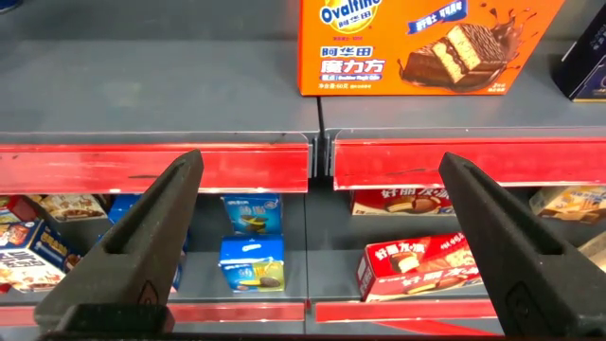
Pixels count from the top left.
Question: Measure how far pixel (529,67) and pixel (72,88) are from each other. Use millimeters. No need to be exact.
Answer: approx. 415 mm

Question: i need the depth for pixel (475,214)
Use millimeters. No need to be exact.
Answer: approx. 98 mm

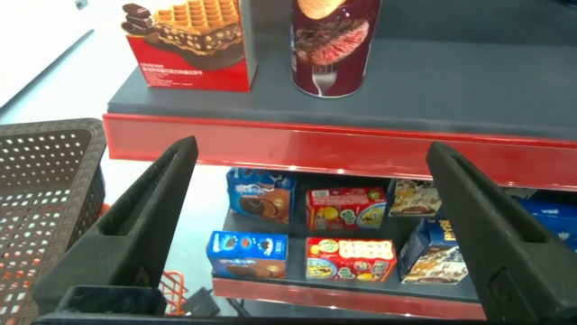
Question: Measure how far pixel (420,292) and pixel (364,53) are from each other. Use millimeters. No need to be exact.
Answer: approx. 432 mm

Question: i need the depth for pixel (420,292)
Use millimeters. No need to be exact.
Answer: approx. 490 mm

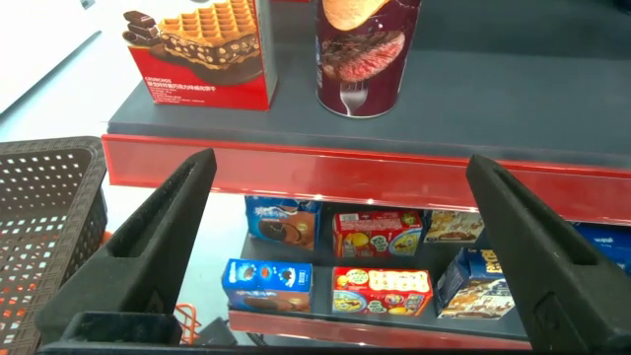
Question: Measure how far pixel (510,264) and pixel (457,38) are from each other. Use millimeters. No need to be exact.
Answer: approx. 270 mm

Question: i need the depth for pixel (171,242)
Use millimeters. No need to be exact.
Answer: approx. 92 mm

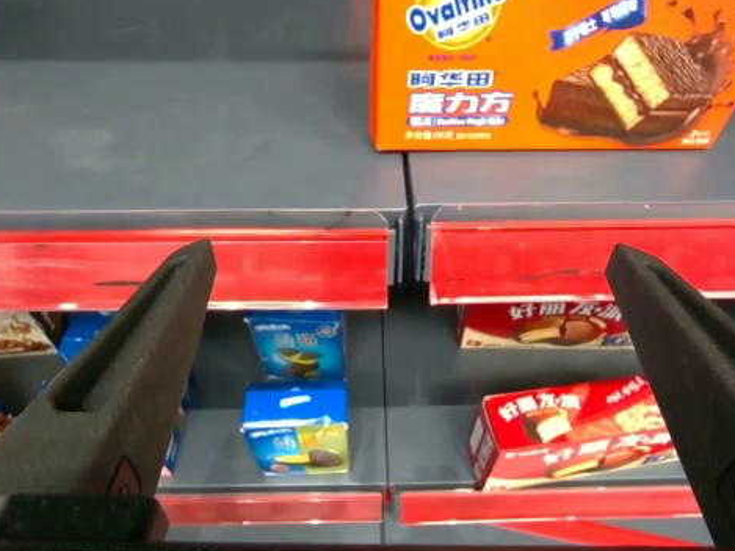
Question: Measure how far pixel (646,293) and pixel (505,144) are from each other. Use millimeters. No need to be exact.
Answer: approx. 162 mm

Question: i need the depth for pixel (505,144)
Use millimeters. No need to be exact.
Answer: approx. 252 mm

